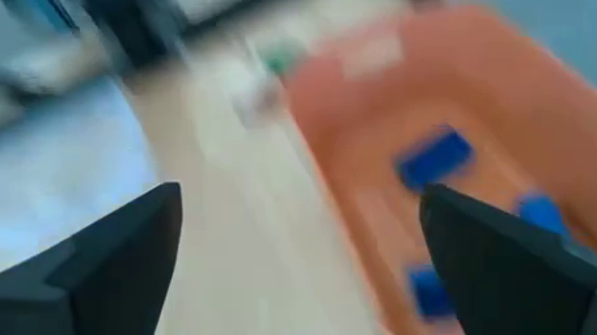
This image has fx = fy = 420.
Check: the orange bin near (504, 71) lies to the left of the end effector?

No.

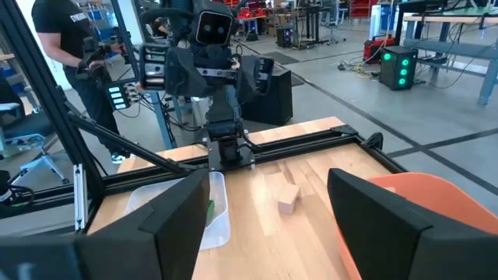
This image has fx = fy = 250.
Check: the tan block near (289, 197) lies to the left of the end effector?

No.

